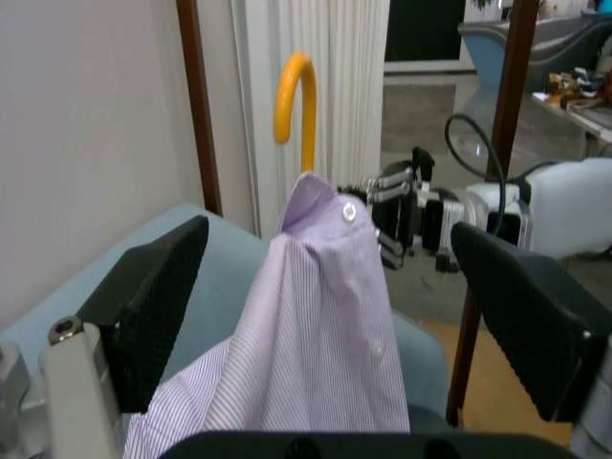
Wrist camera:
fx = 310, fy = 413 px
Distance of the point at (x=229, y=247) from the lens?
Along the camera's viewing axis, the point at (x=229, y=247) is 75.6 centimetres out.

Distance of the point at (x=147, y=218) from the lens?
Along the camera's viewing axis, the point at (x=147, y=218) is 73.7 centimetres out.

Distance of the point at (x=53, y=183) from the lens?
Along the camera's viewing axis, the point at (x=53, y=183) is 53.1 centimetres out.

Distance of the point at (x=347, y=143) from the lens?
Along the camera's viewing axis, the point at (x=347, y=143) is 112.0 centimetres out.

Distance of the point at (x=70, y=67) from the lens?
Along the camera's viewing axis, the point at (x=70, y=67) is 54.9 centimetres out.

